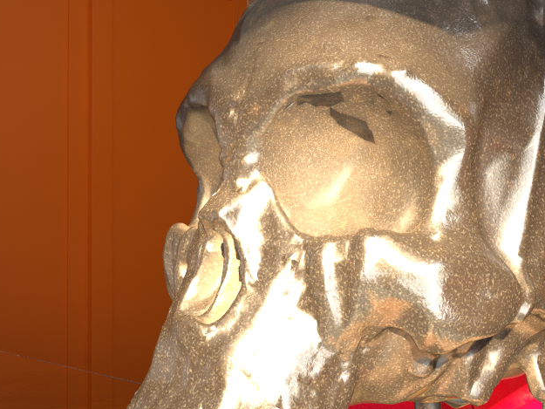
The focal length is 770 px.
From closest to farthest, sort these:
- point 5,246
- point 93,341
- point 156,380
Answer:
point 156,380 < point 5,246 < point 93,341

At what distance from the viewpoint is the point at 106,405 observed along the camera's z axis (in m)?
1.33

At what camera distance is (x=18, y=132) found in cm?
303

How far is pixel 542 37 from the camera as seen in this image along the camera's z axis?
0.68ft

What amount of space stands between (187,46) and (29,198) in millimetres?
1017

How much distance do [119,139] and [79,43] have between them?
0.42 metres

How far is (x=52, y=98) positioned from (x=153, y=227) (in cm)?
70

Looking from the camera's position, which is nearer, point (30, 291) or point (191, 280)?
point (191, 280)

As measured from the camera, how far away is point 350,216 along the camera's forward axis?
20 cm

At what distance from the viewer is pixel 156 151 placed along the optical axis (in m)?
3.44

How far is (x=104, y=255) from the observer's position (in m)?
3.24

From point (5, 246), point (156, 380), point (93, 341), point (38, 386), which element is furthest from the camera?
point (93, 341)

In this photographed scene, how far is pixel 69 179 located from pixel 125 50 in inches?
23.9

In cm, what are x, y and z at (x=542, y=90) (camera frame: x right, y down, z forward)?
(7, -3, 20)

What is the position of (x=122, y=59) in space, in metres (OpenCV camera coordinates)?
(-0.63, -0.62, 3.32)

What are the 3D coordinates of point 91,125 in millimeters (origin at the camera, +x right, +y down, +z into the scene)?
(-731, -325, 3205)

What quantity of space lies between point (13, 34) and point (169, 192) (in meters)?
0.93

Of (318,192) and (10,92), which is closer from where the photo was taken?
(318,192)

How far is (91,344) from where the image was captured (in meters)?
3.20

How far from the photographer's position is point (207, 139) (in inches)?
9.2

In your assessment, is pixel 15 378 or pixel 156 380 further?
pixel 15 378

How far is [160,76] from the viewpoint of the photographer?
346 cm
